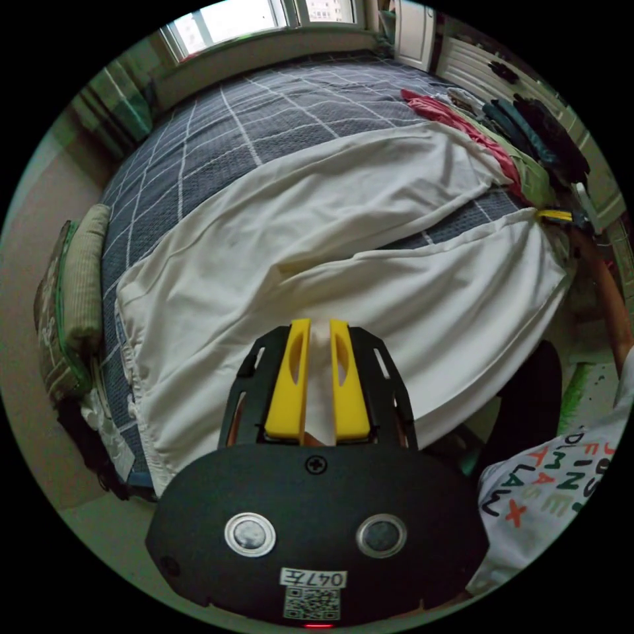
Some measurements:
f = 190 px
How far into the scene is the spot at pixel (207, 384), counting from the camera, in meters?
approximately 0.197m
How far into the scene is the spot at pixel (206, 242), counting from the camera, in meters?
approximately 0.247m
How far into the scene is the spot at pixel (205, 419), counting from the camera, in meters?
approximately 0.191m
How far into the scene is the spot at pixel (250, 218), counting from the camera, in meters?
approximately 0.252m
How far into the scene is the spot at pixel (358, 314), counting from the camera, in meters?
approximately 0.210m
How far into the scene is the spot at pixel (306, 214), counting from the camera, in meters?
approximately 0.249m
